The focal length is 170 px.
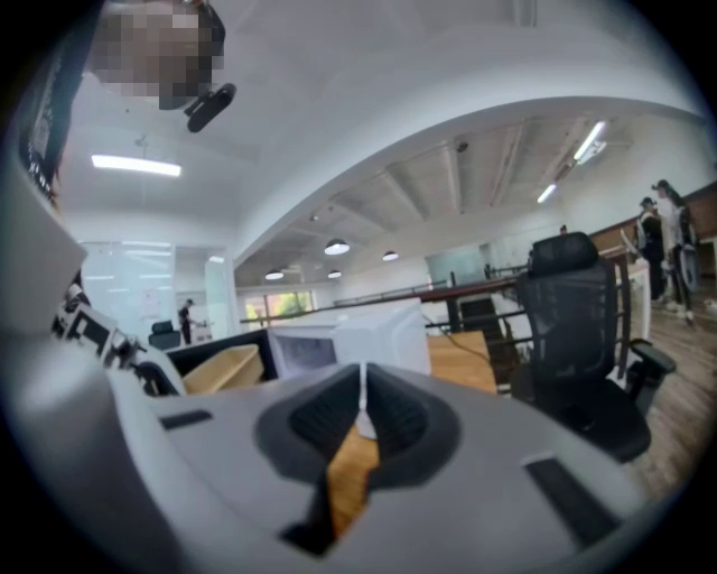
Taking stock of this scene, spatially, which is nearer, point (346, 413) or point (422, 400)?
point (422, 400)

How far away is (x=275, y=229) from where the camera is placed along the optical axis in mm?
2069

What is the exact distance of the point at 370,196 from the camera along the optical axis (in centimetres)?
406.9

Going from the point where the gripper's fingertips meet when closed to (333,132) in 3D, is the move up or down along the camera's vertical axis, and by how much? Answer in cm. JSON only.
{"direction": "up", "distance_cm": 160.1}

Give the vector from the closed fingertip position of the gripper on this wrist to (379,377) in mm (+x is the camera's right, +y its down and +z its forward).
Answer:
(16, 2, -20)

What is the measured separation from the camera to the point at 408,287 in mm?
5459

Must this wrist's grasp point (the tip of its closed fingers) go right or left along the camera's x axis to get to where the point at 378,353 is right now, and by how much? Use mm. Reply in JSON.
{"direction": "right", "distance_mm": 31}

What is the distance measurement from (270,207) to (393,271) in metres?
4.395

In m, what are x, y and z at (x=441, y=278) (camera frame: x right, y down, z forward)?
(2.545, -0.007, 5.175)

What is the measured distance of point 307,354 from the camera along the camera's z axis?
0.598 metres

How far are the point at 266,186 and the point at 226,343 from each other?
103.52 inches

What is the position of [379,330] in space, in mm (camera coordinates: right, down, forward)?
(26, 84, 269)

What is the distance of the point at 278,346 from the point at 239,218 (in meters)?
3.433

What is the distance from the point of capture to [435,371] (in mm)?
497

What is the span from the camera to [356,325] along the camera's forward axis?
0.286m

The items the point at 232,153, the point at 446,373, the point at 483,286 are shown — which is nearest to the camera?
the point at 446,373

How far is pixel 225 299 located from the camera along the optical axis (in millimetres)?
2562

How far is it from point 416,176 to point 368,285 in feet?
12.284

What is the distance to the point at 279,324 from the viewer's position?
0.457 m

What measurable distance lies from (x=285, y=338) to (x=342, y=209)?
4.087 m

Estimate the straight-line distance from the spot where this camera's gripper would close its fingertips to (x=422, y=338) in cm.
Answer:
40.8

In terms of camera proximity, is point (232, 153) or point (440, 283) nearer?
point (232, 153)

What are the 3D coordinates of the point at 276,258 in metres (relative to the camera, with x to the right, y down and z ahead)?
(-2.990, -0.699, 5.378)

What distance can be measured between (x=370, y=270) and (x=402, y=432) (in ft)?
19.526

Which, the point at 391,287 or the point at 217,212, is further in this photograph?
the point at 391,287

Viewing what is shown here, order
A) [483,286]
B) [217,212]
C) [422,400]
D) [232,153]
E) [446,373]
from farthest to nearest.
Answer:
[217,212] → [232,153] → [483,286] → [446,373] → [422,400]

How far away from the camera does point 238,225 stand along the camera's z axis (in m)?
2.761
